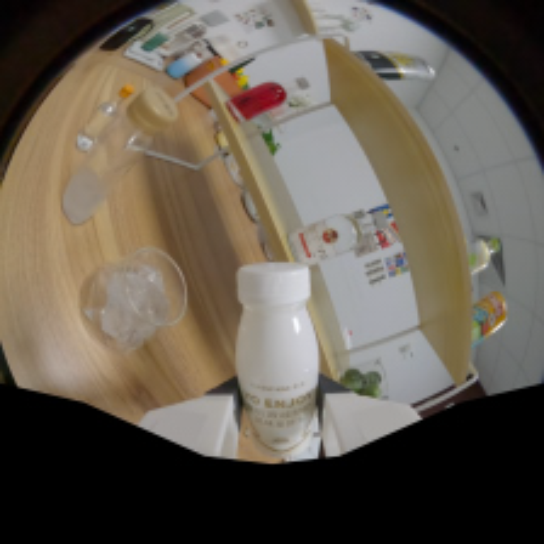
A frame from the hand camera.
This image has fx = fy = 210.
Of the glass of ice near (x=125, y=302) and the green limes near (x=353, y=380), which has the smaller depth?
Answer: Should be the glass of ice.
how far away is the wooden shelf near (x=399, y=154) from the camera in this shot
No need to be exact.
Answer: The wooden shelf near (x=399, y=154) sits about 18 cm away.
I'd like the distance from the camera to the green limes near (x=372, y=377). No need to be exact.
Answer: Close to 20 cm.
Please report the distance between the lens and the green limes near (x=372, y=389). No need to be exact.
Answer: Estimated at 19 cm.
